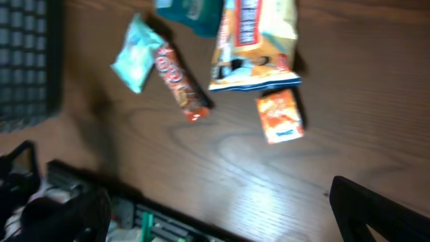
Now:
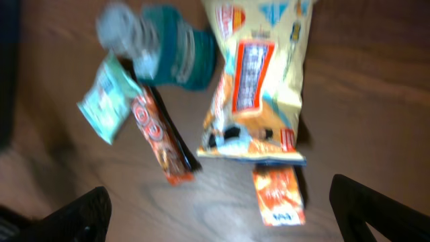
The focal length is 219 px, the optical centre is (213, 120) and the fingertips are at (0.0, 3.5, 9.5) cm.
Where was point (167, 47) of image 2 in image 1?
out of view
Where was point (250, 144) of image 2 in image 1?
[252, 70]
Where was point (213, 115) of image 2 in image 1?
[219, 50]
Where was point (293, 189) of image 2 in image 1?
[291, 107]
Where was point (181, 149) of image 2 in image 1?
[198, 91]
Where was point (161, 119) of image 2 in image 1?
[180, 65]
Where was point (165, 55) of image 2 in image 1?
out of view
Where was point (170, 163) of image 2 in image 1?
[189, 101]
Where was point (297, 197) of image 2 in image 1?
[294, 113]
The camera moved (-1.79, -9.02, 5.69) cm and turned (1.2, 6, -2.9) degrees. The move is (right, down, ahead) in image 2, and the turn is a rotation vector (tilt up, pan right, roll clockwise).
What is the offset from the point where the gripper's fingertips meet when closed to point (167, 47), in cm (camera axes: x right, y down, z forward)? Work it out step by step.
Match in image 1: out of view, so can't triangulate
Estimated depth ≈ 18.4 cm
Right of the camera = (x − centre x) × depth / focal length = (167 − 213) × 18.4 / 219 = -3.9 cm
Down from the camera = (y − centre y) × depth / focal length = (47 − 120) × 18.4 / 219 = -6.1 cm
Offset = (right, down, depth) − fingertips = (-3.9, -6.1, 18.4) − (0.0, 3.5, 9.5) = (-3.9, -9.6, 8.9) cm
Between the fingers? no
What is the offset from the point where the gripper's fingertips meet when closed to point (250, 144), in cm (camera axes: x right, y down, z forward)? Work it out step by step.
Match in image 1: (252, 70)
Lens distortion: small
Corrected for the turn = (252, 70) rotated by (-1.2, -6, 2.9) degrees = (231, 77)
Disparity in y = 77 − 144 = -67 px
Pixels from centre = 77 − 120 = -43 px
Depth = (focal length × move down − pixels from centre × move ahead) / disparity = (219 × (-9.02) − (-43) × 5.69) / (-67) = (-1975.38 − (-244.67)) / (-67) = -1730.71 / (-67) = 25.8 cm
Right of the camera = (x − centre x) × depth / focal length = (250 − 213) × 25.8 / 219 = 4.4 cm
Down from the camera = (y − centre y) × depth / focal length = (144 − 120) × 25.8 / 219 = 2.8 cm
Offset = (right, down, depth) − fingertips = (4.4, 2.8, 25.8) − (0.0, 3.5, 9.5) = (4.4, -0.7, 16.3) cm
Between the fingers? no
